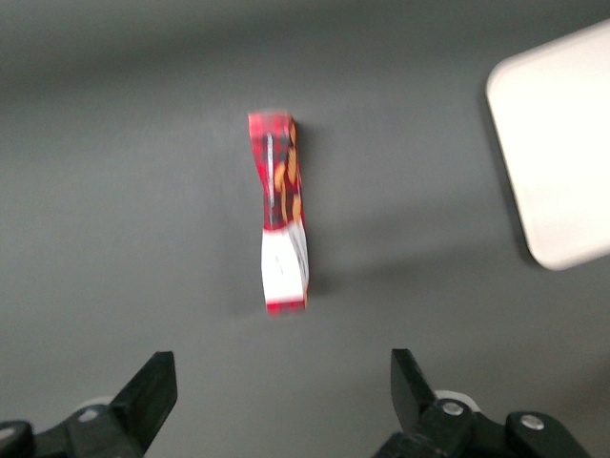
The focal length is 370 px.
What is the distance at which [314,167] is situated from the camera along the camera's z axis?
18.34 inches

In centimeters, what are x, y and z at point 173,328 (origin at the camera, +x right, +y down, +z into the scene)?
(-18.0, 12.7, 49.6)

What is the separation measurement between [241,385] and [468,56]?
513 millimetres

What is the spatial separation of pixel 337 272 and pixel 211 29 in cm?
33.8

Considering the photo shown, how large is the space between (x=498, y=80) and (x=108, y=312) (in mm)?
580

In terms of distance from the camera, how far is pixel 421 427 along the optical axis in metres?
0.095

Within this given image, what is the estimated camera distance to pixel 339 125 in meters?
0.461

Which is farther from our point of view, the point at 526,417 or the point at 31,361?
the point at 31,361

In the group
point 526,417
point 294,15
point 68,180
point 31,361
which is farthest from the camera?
point 31,361

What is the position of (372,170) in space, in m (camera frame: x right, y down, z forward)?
(0.081, -0.080, 0.467)

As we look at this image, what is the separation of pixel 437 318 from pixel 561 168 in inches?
9.54

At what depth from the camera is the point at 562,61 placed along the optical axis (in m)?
0.439

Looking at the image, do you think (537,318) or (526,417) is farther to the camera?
(537,318)

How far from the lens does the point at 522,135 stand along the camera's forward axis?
1.475 feet

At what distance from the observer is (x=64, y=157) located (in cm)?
46.6

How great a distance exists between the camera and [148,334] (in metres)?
0.497

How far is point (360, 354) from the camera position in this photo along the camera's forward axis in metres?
0.495

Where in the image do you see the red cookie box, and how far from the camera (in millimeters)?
[280,225], 377 millimeters
